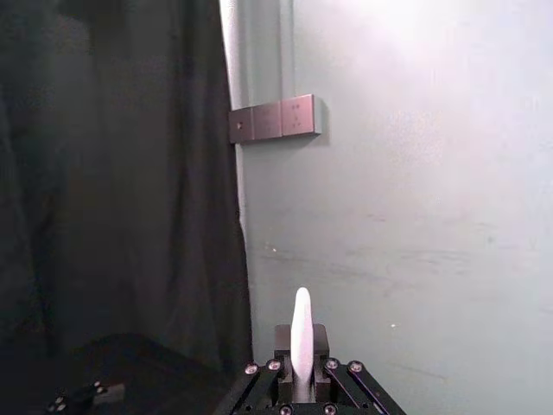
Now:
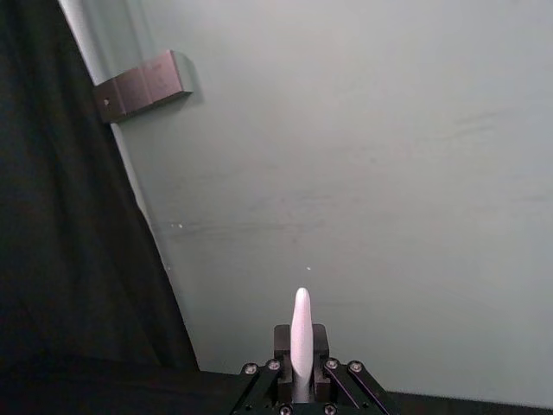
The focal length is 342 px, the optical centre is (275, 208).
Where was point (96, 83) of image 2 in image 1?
[233, 108]
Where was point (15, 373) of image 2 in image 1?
[111, 344]
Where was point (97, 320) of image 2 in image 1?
[180, 316]
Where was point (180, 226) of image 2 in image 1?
[273, 250]
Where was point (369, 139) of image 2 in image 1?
[492, 218]
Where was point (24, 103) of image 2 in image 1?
[175, 115]
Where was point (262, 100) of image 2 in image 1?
[387, 156]
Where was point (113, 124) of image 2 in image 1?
[237, 144]
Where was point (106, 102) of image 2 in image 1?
[239, 126]
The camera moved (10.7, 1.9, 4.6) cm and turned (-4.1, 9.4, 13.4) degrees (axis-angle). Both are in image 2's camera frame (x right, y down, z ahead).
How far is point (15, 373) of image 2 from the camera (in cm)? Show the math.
Match in image 1: (111, 344)
Lens distortion: small
Without the rotation = (111, 344) rotated by (4.1, -9.4, -13.4) degrees = (80, 370)
Shift in x = 80 - 15 = 65 px
Pixels from centre = 80 - 275 = -195 px
Depth = (focal length * move right - pixels from centre * move ahead) / shift = (342 * 10.7 - (-195) * 4.6) / 65 = (3659.4 - (-897)) / 65 = 4556.4 / 65 = 70.1 cm
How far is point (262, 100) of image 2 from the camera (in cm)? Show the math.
Match in image 1: (387, 156)
Lens distortion: small
Without the rotation = (387, 156) rotated by (4.1, -9.4, -13.4) degrees = (312, 115)
Shift in x = 312 - 262 = 50 px
Pixels from centre = 312 - 275 = 37 px
Depth = (focal length * move right - pixels from centre * move ahead) / shift = (342 * 10.7 - 37 * 4.6) / 50 = (3659.4 - 170.2) / 50 = 3489.2 / 50 = 69.8 cm
